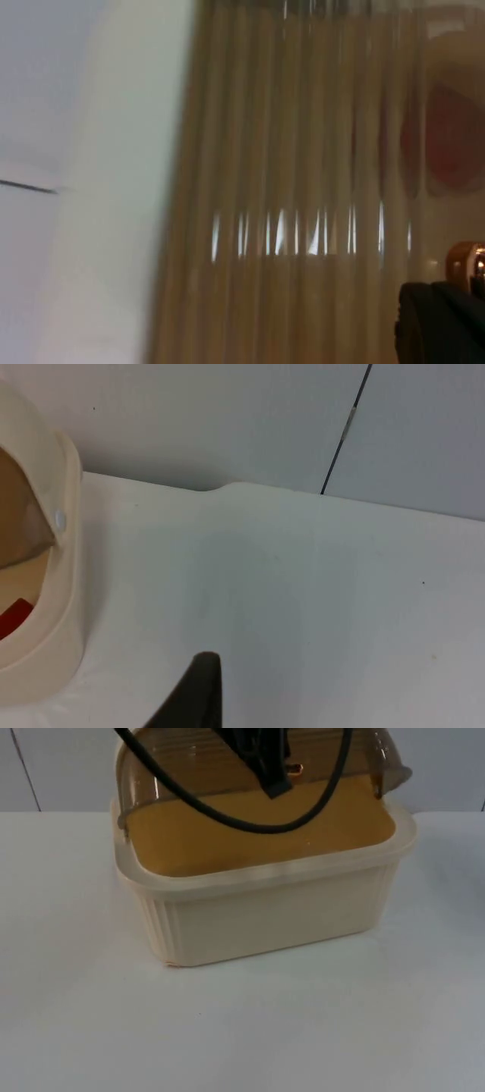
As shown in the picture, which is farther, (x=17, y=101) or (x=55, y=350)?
(x=55, y=350)

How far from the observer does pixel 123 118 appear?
43.8 centimetres

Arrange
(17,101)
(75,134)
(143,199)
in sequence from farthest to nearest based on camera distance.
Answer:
(143,199), (75,134), (17,101)

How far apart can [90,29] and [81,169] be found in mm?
119

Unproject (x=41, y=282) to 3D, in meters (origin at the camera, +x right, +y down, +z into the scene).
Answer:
(-0.179, 0.080, 0.412)

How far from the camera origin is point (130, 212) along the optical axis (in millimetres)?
465

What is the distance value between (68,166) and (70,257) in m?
0.088

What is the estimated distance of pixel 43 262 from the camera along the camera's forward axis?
0.408m

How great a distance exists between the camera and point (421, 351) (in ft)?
0.358

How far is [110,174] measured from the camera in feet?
1.457

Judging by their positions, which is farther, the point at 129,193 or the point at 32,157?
the point at 129,193

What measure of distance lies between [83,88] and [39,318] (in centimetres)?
20.8

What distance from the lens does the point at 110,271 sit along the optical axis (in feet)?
1.526

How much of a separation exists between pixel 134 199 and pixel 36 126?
0.408ft

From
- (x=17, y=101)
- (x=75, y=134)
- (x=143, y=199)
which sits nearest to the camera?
(x=17, y=101)

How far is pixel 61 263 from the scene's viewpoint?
16.70 inches

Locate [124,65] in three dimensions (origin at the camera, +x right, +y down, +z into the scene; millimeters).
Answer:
(-111, -114, 426)

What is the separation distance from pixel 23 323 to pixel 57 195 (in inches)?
4.55

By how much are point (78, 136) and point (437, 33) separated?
0.304 metres

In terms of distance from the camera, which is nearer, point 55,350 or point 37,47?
point 37,47

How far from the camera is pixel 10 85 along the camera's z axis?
1.125 feet

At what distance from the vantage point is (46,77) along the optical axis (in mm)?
365

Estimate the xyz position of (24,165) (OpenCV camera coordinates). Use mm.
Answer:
(-174, -19, 369)
